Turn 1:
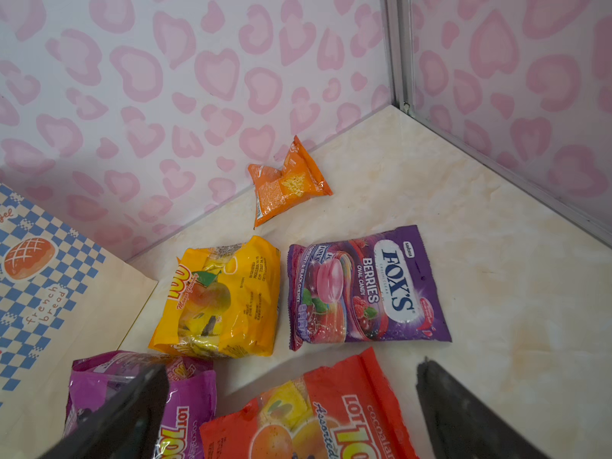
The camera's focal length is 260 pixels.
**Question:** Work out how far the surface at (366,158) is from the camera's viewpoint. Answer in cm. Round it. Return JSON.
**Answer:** {"estimate_cm": 45}

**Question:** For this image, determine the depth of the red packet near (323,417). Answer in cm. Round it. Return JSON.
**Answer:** {"estimate_cm": 21}

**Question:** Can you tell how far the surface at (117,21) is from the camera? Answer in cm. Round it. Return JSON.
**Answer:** {"estimate_cm": 34}

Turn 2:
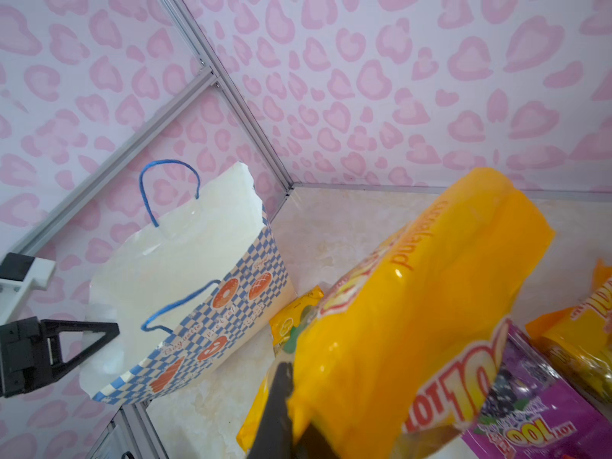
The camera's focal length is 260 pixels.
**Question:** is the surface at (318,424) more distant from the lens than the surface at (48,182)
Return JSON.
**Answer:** {"estimate": false}

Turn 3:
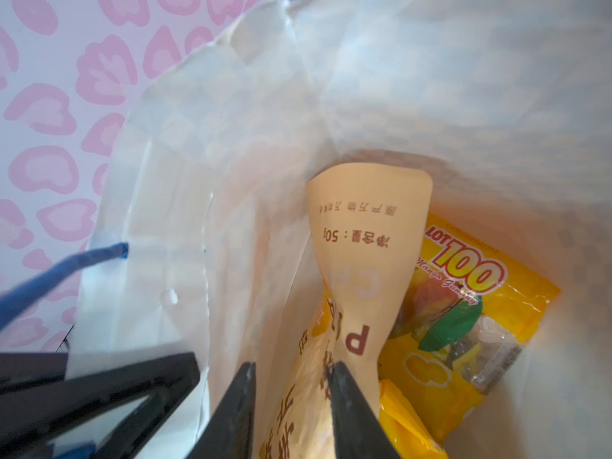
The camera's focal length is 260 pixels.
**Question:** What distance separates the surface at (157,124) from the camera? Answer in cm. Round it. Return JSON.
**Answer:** {"estimate_cm": 10}

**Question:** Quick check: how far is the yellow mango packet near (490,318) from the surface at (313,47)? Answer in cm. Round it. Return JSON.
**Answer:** {"estimate_cm": 24}

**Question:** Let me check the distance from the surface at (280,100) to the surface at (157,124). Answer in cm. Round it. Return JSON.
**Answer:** {"estimate_cm": 5}

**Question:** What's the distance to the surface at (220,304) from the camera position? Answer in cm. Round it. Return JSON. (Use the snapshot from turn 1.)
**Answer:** {"estimate_cm": 30}

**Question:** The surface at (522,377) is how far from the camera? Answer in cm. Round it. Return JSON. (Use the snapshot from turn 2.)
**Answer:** {"estimate_cm": 29}

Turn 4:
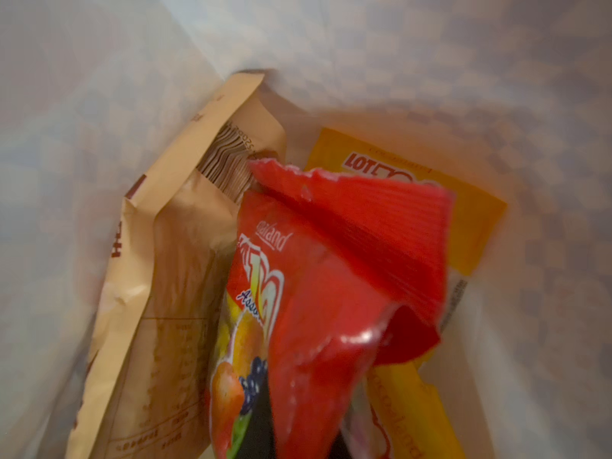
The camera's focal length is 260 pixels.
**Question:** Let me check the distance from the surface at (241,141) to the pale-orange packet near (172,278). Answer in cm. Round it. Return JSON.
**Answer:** {"estimate_cm": 7}

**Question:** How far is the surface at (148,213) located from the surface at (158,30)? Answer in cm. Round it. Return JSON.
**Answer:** {"estimate_cm": 7}

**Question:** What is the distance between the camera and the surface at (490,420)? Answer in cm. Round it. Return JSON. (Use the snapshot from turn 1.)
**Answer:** {"estimate_cm": 7}

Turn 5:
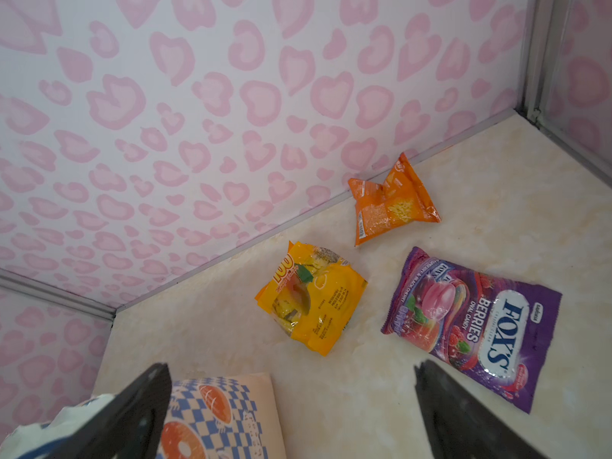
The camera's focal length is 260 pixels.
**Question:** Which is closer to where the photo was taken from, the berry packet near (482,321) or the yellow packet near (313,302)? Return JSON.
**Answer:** {"estimate": "berry packet"}

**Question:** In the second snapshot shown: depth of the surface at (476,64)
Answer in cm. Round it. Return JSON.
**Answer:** {"estimate_cm": 42}

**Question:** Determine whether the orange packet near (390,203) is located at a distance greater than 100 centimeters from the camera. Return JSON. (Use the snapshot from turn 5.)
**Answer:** {"estimate": false}

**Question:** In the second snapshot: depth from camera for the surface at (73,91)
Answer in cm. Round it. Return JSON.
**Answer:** {"estimate_cm": 49}

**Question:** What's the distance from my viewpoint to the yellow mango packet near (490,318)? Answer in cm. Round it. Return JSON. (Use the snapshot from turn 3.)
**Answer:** {"estimate_cm": 23}

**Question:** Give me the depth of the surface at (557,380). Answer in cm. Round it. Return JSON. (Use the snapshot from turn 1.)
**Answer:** {"estimate_cm": 22}

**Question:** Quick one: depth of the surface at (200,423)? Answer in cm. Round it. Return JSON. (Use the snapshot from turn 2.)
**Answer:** {"estimate_cm": 51}

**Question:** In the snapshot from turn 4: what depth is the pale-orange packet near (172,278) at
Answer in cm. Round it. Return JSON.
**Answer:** {"estimate_cm": 12}

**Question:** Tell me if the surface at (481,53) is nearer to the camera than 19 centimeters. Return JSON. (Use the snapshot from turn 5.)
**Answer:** {"estimate": false}

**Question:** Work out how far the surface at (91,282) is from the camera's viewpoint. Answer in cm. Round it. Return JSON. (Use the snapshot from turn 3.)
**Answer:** {"estimate_cm": 9}

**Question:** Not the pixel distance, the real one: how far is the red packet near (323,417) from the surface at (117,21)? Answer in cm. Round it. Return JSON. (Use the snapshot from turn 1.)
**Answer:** {"estimate_cm": 51}

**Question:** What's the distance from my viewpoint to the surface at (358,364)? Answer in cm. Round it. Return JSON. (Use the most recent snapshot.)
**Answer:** {"estimate_cm": 39}

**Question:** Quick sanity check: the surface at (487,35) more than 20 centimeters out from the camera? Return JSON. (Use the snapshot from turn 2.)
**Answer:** {"estimate": true}

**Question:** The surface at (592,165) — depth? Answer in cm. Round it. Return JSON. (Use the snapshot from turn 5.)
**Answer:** {"estimate_cm": 42}

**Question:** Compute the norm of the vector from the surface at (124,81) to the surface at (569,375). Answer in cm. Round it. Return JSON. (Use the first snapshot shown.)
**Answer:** {"estimate_cm": 61}

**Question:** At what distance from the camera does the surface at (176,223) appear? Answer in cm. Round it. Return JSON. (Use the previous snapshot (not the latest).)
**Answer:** {"estimate_cm": 11}

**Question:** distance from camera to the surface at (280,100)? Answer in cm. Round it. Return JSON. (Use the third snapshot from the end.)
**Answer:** {"estimate_cm": 12}

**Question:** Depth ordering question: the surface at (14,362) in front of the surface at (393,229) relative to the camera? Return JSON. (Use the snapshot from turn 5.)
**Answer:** {"estimate": false}

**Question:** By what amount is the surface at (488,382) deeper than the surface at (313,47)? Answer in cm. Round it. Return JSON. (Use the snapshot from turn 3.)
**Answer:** {"estimate_cm": 13}

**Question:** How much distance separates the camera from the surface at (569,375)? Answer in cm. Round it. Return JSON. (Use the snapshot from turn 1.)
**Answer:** {"estimate_cm": 22}

